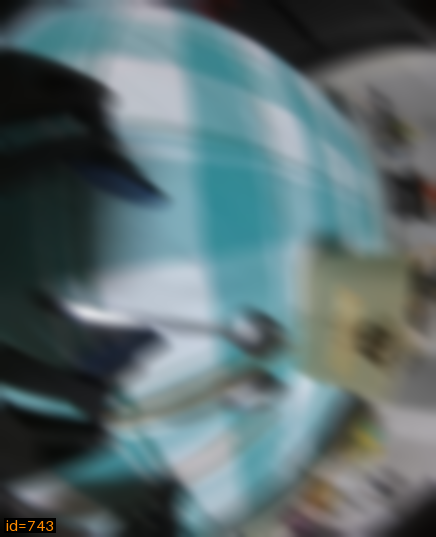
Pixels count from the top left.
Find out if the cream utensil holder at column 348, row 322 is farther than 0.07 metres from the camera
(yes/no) Yes
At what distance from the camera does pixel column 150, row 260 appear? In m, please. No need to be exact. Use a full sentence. Along the camera's viewing axis, pixel column 150, row 260 is 0.12 metres out.
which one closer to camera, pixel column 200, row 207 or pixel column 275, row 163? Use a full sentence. Depth-wise, of pixel column 200, row 207 and pixel column 275, row 163, the nearer is pixel column 200, row 207.
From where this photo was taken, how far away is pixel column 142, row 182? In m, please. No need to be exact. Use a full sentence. Pixel column 142, row 182 lies at roughly 0.08 metres from the camera.
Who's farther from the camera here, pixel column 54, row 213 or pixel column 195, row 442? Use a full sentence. Comparing pixel column 195, row 442 and pixel column 54, row 213, the more distant object is pixel column 195, row 442.
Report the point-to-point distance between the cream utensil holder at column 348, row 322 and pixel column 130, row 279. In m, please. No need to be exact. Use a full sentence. The estimated distance from pixel column 130, row 279 to the cream utensil holder at column 348, row 322 is 0.19 metres.
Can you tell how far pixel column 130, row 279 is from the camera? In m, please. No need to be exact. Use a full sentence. Pixel column 130, row 279 lies at roughly 0.11 metres from the camera.
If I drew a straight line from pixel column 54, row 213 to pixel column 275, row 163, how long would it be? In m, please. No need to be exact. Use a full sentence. Pixel column 54, row 213 and pixel column 275, row 163 sit about 0.19 metres from each other.
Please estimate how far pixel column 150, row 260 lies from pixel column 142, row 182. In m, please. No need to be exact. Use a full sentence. A straight line from pixel column 150, row 260 to pixel column 142, row 182 would be 0.05 metres long.
